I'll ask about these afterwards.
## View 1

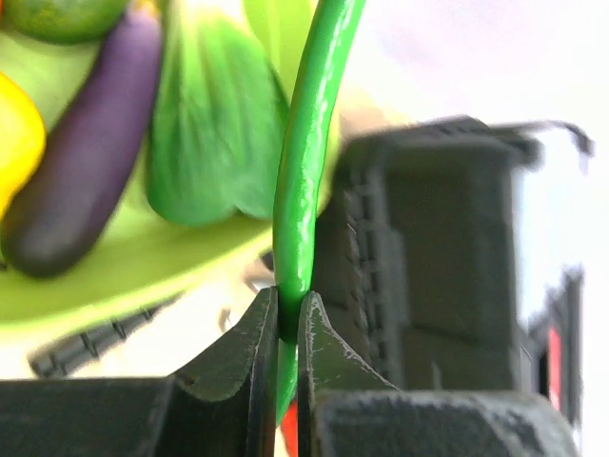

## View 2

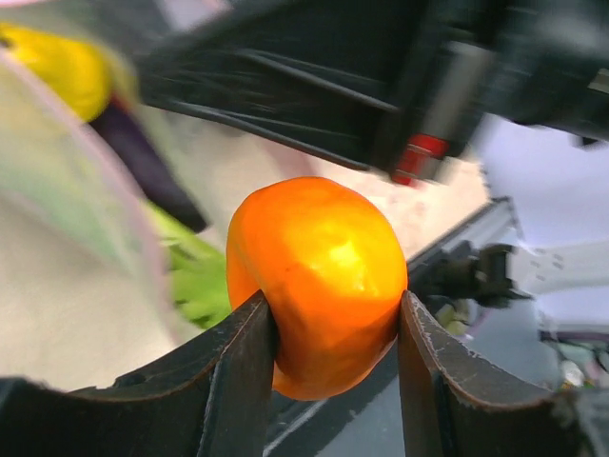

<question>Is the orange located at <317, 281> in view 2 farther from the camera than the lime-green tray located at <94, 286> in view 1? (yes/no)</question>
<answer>No</answer>
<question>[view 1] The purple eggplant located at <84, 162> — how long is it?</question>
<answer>16.5 centimetres</answer>
